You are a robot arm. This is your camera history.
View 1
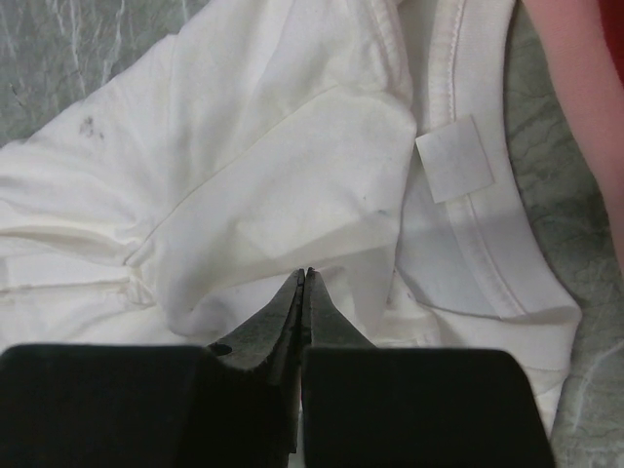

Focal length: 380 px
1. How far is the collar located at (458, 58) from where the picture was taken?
154 mm
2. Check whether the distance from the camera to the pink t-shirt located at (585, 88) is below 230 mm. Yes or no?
Yes
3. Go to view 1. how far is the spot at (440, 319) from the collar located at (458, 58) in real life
122 mm
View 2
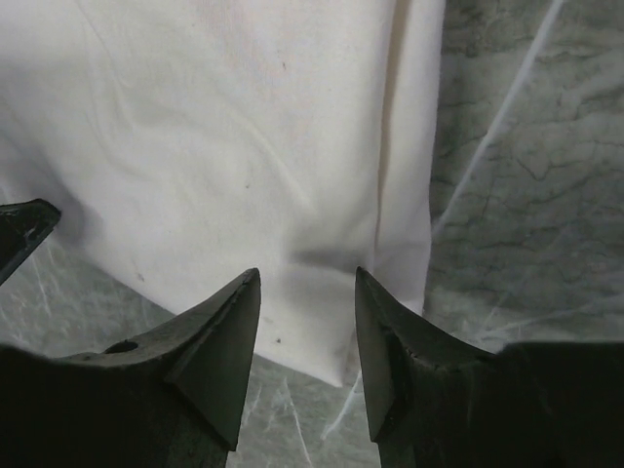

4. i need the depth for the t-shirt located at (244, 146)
138 mm
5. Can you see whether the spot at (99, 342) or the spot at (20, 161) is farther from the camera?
The spot at (99, 342)
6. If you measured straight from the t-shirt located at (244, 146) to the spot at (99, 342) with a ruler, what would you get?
289 mm
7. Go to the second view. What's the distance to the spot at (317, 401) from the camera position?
222 mm
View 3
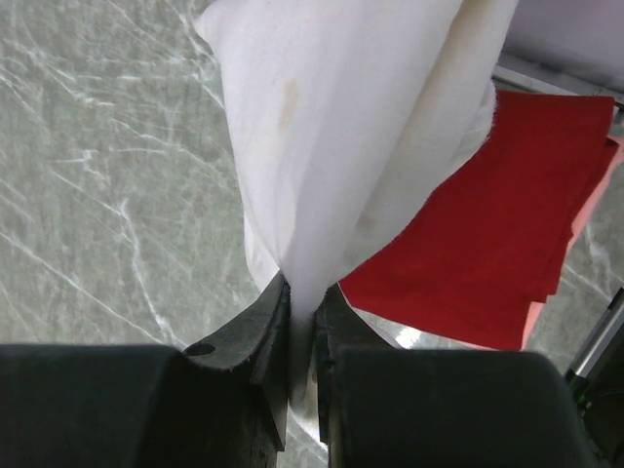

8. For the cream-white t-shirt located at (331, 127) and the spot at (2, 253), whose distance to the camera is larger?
The spot at (2, 253)
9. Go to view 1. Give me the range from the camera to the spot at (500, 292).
175 mm
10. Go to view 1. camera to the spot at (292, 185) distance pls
201 mm
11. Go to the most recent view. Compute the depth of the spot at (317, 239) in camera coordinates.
122 mm
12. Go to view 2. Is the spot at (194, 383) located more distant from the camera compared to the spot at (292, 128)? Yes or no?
No
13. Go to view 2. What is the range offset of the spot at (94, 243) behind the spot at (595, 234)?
92 mm
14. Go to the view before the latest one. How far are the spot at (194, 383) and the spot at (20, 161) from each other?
210 mm
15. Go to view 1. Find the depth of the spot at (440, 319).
195 mm
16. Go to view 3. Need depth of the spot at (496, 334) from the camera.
339 mm
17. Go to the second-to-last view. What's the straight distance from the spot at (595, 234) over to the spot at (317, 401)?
167 mm
